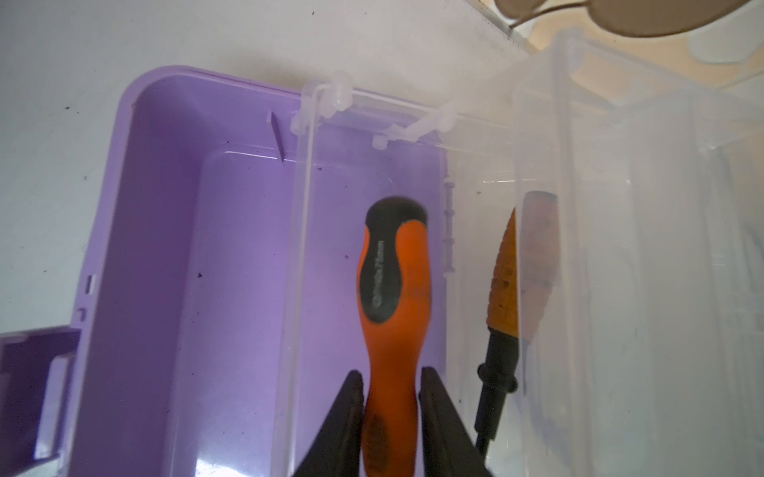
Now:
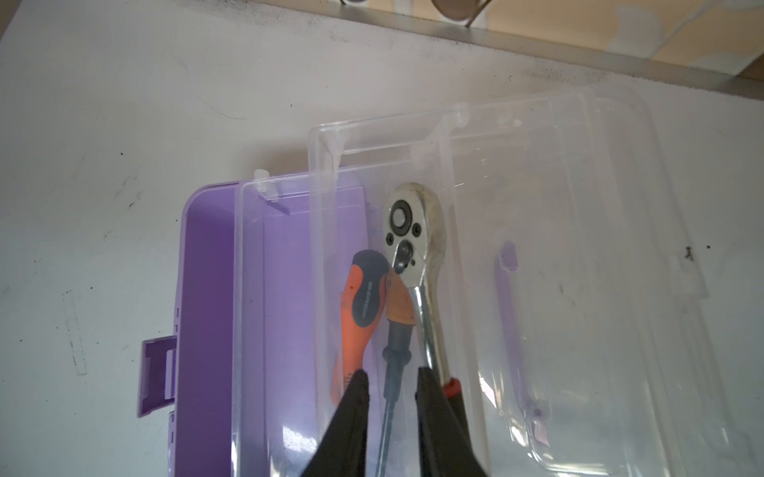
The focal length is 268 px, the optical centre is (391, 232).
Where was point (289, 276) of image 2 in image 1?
[276, 248]
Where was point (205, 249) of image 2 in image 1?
[155, 176]
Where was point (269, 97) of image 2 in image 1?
out of view
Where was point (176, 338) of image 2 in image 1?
[78, 332]
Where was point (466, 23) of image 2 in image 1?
[512, 23]
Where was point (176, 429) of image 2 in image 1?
out of view
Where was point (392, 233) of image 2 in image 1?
moved
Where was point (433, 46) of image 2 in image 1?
[485, 29]
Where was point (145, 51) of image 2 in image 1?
out of view
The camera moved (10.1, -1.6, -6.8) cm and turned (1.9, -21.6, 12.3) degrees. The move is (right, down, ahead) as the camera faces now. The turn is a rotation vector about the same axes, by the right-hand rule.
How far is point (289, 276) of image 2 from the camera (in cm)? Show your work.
Same point in image 1: (276, 248)
Lens distortion: small
Corrected for the turn = (276, 248) rotated by (-1.9, 21.6, -12.3) degrees = (389, 267)
Parallax in x = 389 - 289 = 100 px
Pixels from centre = 389 - 391 = -2 px
Depth = (focal length * move right - pixels from centre * move ahead) / parallax = (268 * 10.1 - (-2) * (-6.8)) / 100 = (2706.8 - 13.6) / 100 = 2693.2 / 100 = 26.9 cm
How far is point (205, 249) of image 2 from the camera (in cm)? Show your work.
Same point in image 1: (155, 176)
Lens distortion: small
Corrected for the turn = (155, 176) rotated by (-1.9, 21.6, -12.3) degrees = (291, 227)
Parallax in x = 291 - 205 = 86 px
Pixels from centre = 291 - 391 = -100 px
Depth = (focal length * move right - pixels from centre * move ahead) / parallax = (268 * 10.1 - (-100) * (-6.8)) / 86 = (2706.8 - 680) / 86 = 2026.8 / 86 = 23.6 cm
